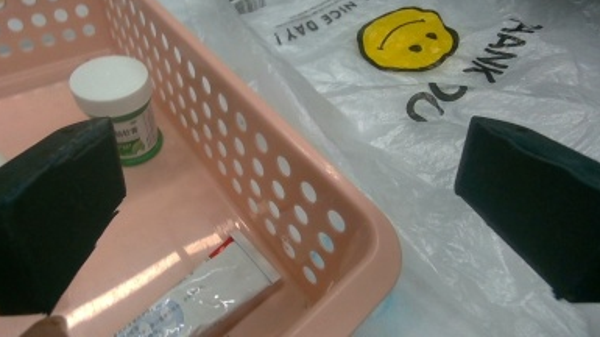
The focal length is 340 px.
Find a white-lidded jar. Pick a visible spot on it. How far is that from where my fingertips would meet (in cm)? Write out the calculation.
Where the fingertips would meet: at (288, 135), depth ~ 10.8 cm
White-lidded jar: at (111, 81), depth ~ 18.1 cm
Forward = object depth - fingertip depth = 18.1 - 10.8 = 7.3 cm
Right of the fingertips ~ -9.1 cm
Down from the fingertips ~ -3.2 cm
Total distance = sqrt(forward**2 + right**2 + down**2) = sqrt(7.3**2 + (-9.1)**2 + (-3.2)**2) = 12.1 cm
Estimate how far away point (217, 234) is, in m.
0.186
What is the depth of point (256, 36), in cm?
32.1
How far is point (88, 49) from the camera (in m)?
0.276
